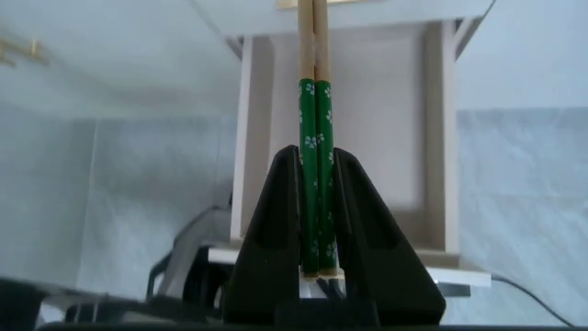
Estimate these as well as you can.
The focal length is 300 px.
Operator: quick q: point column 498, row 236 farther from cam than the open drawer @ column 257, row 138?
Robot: Yes
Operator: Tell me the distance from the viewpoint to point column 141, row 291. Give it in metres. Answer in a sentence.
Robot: The photo places point column 141, row 291 at a depth of 1.137 metres.
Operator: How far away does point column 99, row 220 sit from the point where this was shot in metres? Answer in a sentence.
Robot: By my estimate, point column 99, row 220 is 1.176 metres from the camera.
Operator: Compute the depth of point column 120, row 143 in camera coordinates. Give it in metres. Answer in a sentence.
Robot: By my estimate, point column 120, row 143 is 1.153 metres from the camera.
